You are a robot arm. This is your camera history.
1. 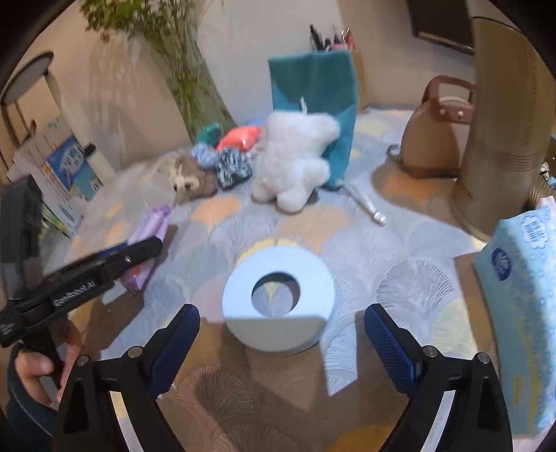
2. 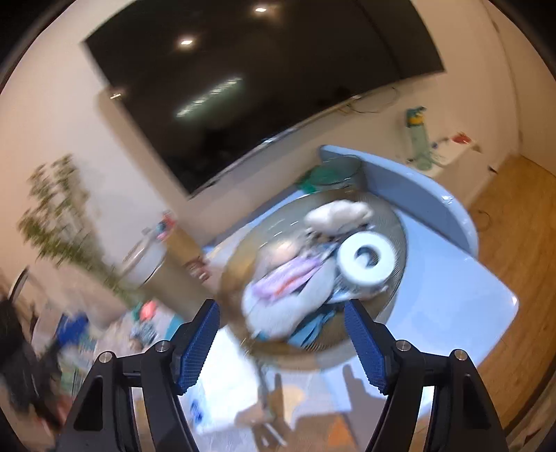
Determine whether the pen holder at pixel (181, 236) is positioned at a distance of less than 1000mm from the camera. yes
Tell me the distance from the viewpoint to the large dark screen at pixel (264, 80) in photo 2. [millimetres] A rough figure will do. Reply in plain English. The large dark screen at pixel (264, 80) in photo 2 lies at roughly 349mm from the camera.
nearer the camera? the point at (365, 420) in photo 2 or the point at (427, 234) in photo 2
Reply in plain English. Of the point at (365, 420) in photo 2 and the point at (427, 234) in photo 2, the one in front from the camera's view is the point at (365, 420) in photo 2.
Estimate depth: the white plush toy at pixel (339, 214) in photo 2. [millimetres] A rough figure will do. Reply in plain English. From the look of it, the white plush toy at pixel (339, 214) in photo 2 is 257mm from the camera.
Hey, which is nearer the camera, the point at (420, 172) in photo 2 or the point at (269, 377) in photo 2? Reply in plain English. Looking at the point at (420, 172) in photo 2 and the point at (269, 377) in photo 2, what sits nearer the lens is the point at (269, 377) in photo 2.
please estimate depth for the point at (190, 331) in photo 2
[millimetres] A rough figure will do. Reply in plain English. In camera coordinates, the point at (190, 331) in photo 2 has a depth of 84mm.
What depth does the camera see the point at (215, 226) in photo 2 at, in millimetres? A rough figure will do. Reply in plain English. The camera sees the point at (215, 226) in photo 2 at a depth of 595mm.
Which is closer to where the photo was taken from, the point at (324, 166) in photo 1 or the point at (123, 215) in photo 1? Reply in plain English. Checking the point at (324, 166) in photo 1 against the point at (123, 215) in photo 1, the one with less depth is the point at (324, 166) in photo 1.
